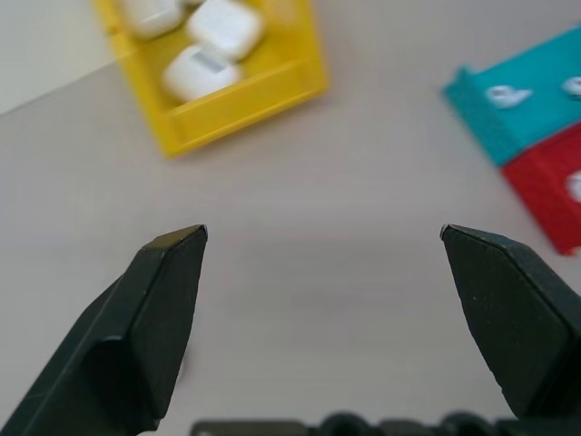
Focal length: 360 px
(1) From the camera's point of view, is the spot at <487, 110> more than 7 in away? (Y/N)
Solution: Y
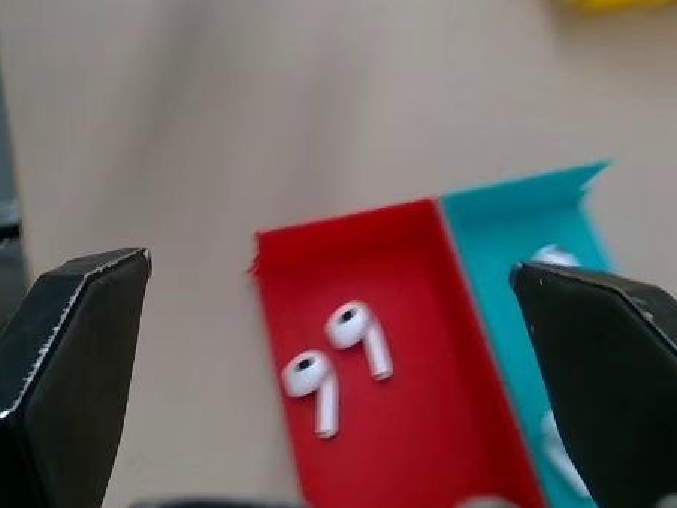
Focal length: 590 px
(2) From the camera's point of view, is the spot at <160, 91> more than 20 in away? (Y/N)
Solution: N
